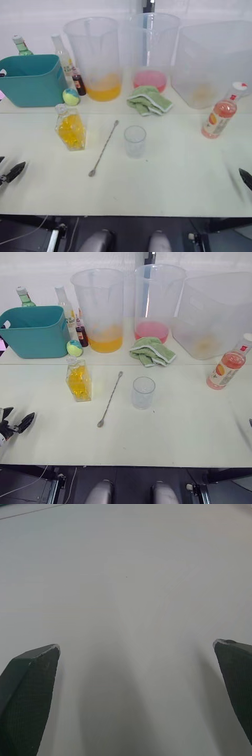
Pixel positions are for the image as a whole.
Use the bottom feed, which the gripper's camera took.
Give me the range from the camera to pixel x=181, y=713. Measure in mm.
99 mm.
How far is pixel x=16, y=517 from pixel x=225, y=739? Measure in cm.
30.5 cm.
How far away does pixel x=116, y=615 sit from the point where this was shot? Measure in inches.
5.5 in.
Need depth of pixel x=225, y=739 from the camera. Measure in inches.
3.6 in.
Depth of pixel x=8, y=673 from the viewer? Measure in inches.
2.6 in.
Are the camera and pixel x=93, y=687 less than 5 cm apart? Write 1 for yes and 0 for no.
0
